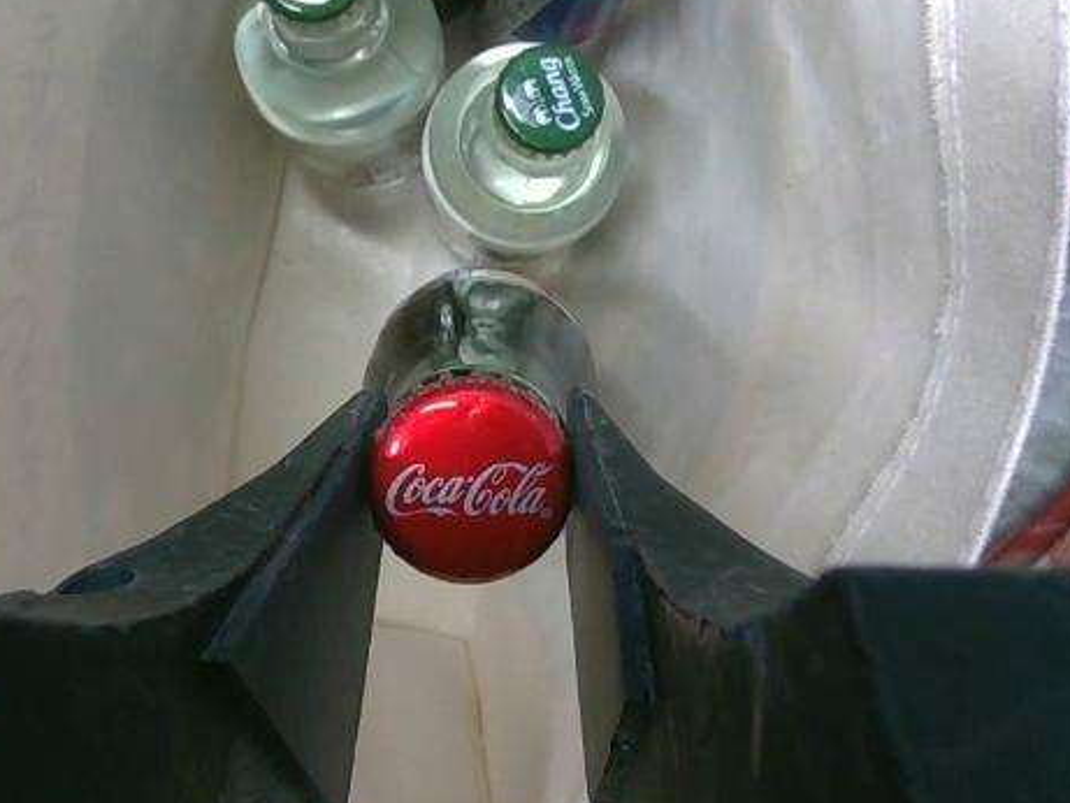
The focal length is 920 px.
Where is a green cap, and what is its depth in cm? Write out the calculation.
Location: (548, 96)
Opposite edges: (512, 60), (589, 138)
Span in the image = sqrt((589 - 512)^2 + (138 - 60)^2) = 110 px
True span ≈ 2.7 cm
Depth = focal length * true span / span in the image = 920 * 2.7 / 110 = 22.6 cm
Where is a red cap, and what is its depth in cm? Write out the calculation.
Location: (472, 490)
Opposite edges: (471, 379), (471, 581)
Span in the image = 581 - 379 = 202 px
True span ≈ 2.7 cm
Depth = focal length * true span / span in the image = 920 * 2.7 / 202 = 12.3 cm
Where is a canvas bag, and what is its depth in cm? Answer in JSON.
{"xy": [54, 305], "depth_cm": 21.2}
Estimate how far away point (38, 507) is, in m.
0.201
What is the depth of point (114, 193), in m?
0.242
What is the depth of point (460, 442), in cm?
12.0
